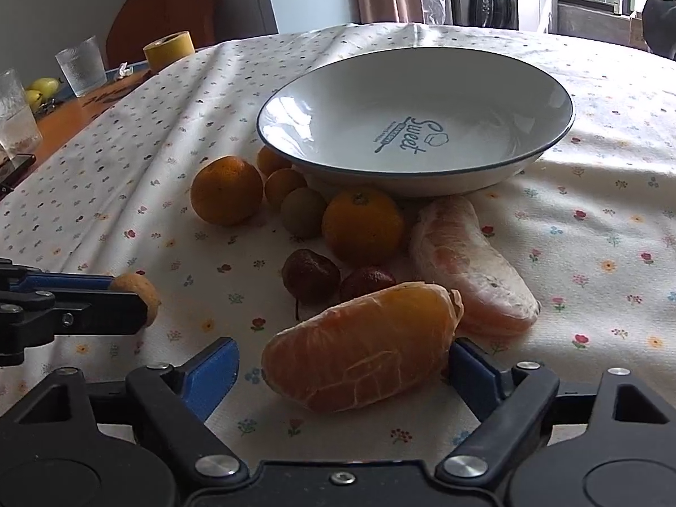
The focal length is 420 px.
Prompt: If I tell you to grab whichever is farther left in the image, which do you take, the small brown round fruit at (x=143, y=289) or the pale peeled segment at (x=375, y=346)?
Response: the small brown round fruit

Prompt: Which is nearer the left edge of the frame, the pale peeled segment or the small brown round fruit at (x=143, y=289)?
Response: the small brown round fruit

